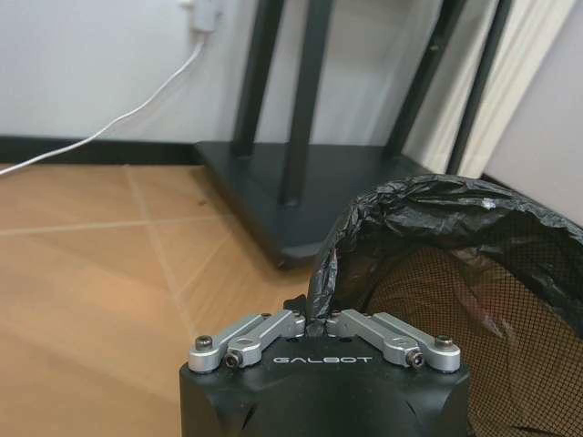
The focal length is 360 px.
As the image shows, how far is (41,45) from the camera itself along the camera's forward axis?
2.061ft

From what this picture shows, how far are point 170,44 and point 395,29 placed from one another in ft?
2.02

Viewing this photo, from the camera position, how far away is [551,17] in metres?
1.04

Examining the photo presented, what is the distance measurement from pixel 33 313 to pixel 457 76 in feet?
3.62

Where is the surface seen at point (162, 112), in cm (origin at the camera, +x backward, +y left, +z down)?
(-79.8, 29.2, -25.0)

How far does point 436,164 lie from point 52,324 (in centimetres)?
111.1

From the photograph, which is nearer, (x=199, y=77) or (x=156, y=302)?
(x=156, y=302)

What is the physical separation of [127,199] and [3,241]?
0.22 metres

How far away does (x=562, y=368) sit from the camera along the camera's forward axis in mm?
234

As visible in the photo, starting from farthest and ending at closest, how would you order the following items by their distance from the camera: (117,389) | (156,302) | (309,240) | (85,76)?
1. (85,76)
2. (309,240)
3. (156,302)
4. (117,389)

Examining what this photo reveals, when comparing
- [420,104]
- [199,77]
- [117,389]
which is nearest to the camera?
[117,389]

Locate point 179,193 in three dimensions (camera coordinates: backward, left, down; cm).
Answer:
(-77.8, 24.6, -6.6)

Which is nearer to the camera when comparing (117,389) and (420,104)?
(117,389)

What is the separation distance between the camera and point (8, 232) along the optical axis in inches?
21.75

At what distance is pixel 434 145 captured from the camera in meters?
1.11

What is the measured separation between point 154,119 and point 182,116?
0.207 feet

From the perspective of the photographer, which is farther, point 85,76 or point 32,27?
point 85,76

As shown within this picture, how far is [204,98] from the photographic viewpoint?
0.83 meters

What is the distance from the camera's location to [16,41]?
0.61 metres

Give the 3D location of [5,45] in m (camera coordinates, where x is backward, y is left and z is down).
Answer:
(-0.606, 0.491, -0.306)

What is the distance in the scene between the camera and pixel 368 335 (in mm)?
159

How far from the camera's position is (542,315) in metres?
0.24

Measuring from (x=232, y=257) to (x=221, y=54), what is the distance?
46.1 centimetres
